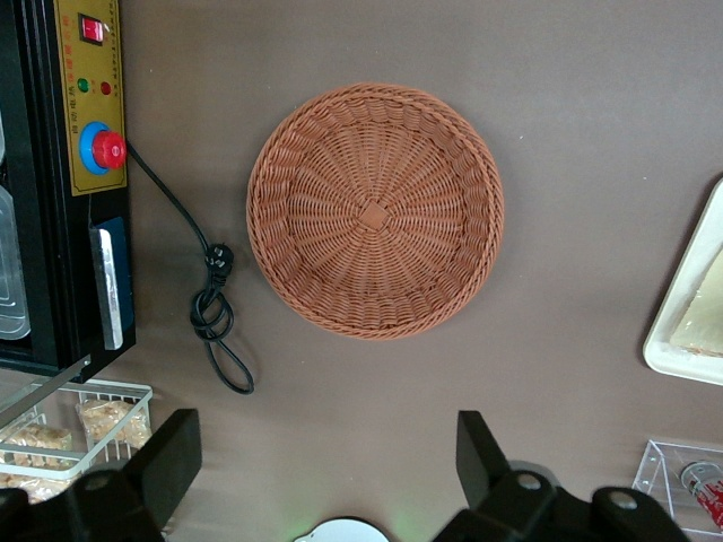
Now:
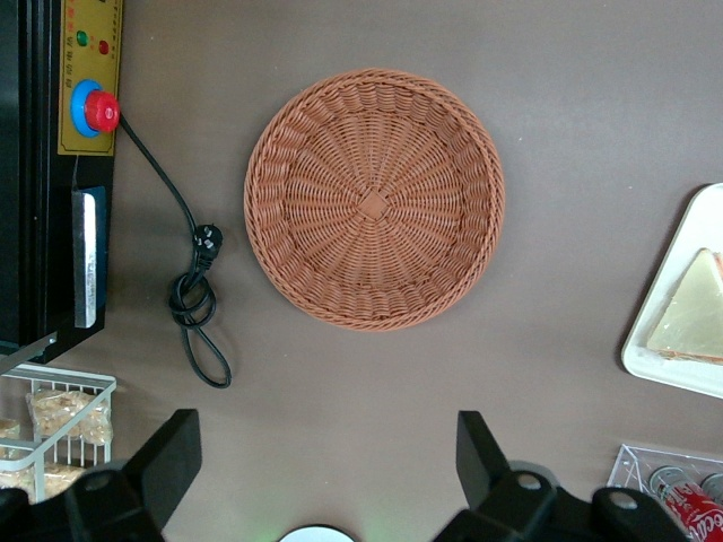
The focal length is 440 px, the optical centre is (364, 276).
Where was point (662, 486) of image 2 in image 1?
[693, 482]
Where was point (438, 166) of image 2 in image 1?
[436, 173]
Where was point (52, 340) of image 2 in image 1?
[87, 362]
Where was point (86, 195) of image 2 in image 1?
[101, 231]
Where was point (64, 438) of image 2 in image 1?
[113, 442]
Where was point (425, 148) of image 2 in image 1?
[421, 156]
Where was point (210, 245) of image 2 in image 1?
[222, 264]
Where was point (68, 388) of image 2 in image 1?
[111, 399]
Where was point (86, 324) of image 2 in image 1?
[114, 346]
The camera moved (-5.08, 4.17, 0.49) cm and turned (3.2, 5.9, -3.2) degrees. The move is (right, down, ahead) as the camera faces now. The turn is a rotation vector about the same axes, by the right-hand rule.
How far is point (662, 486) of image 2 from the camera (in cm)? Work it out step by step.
In image 1: (693, 482)
Lens distortion: small
With the camera's turn undone = (693, 482) rotated by (-3.2, -5.9, 3.2) degrees = (623, 514)
Disparity in x = 623 - 662 = -39 px
Pixels from centre = 623 - 364 = 259 px
Depth = (focal length * move right - pixels from centre * move ahead) / disparity = (440 * (-5.08) - 259 * 0.49) / (-39) = (-2235.2 - 126.91) / (-39) = -2362.11 / (-39) = 60.6 cm
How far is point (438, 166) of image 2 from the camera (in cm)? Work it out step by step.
In image 1: (436, 173)
Lens distortion: small
With the camera's turn undone = (436, 173) rotated by (-3.2, -5.9, 3.2) degrees = (394, 202)
Disparity in x = 394 - 438 = -44 px
Pixels from centre = 394 - 364 = 30 px
Depth = (focal length * move right - pixels from centre * move ahead) / disparity = (440 * (-5.08) - 30 * 0.49) / (-44) = (-2235.2 - 14.7) / (-44) = -2249.9 / (-44) = 51.1 cm
